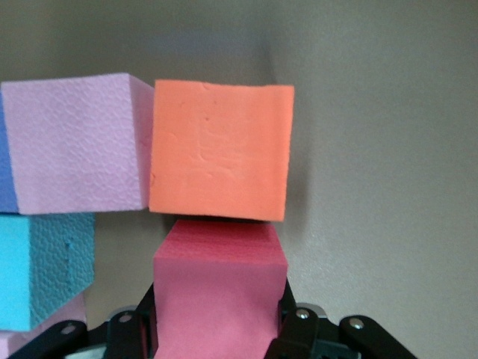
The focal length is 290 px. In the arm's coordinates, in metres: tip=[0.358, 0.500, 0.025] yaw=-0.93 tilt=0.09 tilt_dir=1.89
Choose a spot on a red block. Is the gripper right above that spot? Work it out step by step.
Red block: at (221, 299)
Where the gripper would land: (221, 286)
Error right in the picture ≈ 0.007 m
Error up in the picture ≈ 0.014 m, after correcting for the viewing angle (in raw pixels, the point is below the landing spot)
Picture right, in the arm's axes = (cos(yaw), sin(yaw)) = (cos(-0.93), sin(-0.93)) = (0.598, -0.802)
Picture up, in the arm's axes = (-sin(yaw), cos(yaw)) = (0.802, 0.598)
Move = error right × picture right + error up × picture up = 0.007 × (0.598, -0.802) + 0.014 × (0.802, 0.598) = (0.015, 0.003) m
Goal = tip + move = (0.358, 0.500) + (0.015, 0.003) = (0.373, 0.503) m
Distance to move = √(0.015² + 0.003²) = 0.015 m
Lined up (within 0.02 m)? 0.015 < 0.02, so yes
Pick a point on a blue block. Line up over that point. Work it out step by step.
Blue block: at (42, 265)
Where the gripper would land: (221, 286)
Error right in the picture ≈ -0.090 m
Error up in the picture ≈ 0.018 m
Picture right, in the arm's axes = (cos(yaw), sin(yaw)) = (cos(-0.93), sin(-0.93)) = (0.598, -0.802)
Picture up, in the arm's axes = (-sin(yaw), cos(yaw)) = (0.802, 0.598)
Move = error right × picture right + error up × picture up = -0.090 × (0.598, -0.802) + 0.018 × (0.802, 0.598) = (-0.039, 0.083) m
Goal = tip + move = (0.358, 0.500) + (-0.039, 0.083) = (0.319, 0.583) m
Distance to move = √((-0.039)² + 0.083²) = 0.092 m
Lined up already (within 0.02 m)? 0.092 ≥ 0.02, so no
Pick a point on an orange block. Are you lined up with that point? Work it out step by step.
Orange block: at (221, 154)
Where the gripper would land: (221, 286)
Error right in the picture ≈ 0.006 m
Error up in the picture ≈ 0.074 m
Picture right, in the arm's axes = (cos(yaw), sin(yaw)) = (cos(-0.93), sin(-0.93)) = (0.598, -0.802)
Picture up, in the arm's axes = (-sin(yaw), cos(yaw)) = (0.802, 0.598)
Move = error right × picture right + error up × picture up = 0.006 × (0.598, -0.802) + 0.074 × (0.802, 0.598) = (0.063, 0.039) m
Goal = tip + move = (0.358, 0.500) + (0.063, 0.039) = (0.421, 0.539) m
Distance to move = √(0.063² + 0.039²) = 0.074 m
Lined up (within 0.02 m)? 0.074 ≥ 0.02, so no
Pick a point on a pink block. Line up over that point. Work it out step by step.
Pink block: at (75, 146)
Where the gripper would land: (221, 286)
Error right in the picture ≈ -0.057 m
Error up in the picture ≈ 0.079 m
Picture right, in the arm's axes = (cos(yaw), sin(yaw)) = (cos(-0.93), sin(-0.93)) = (0.598, -0.802)
Picture up, in the arm's axes = (-sin(yaw), cos(yaw)) = (0.802, 0.598)
Move = error right × picture right + error up × picture up = -0.057 × (0.598, -0.802) + 0.079 × (0.802, 0.598) = (0.029, 0.093) m
Goal = tip + move = (0.358, 0.500) + (0.029, 0.093) = (0.387, 0.593) m
Distance to move = √(0.029² + 0.093²) = 0.097 m
Lined up already (within 0.02 m)? 0.097 ≥ 0.02, so no
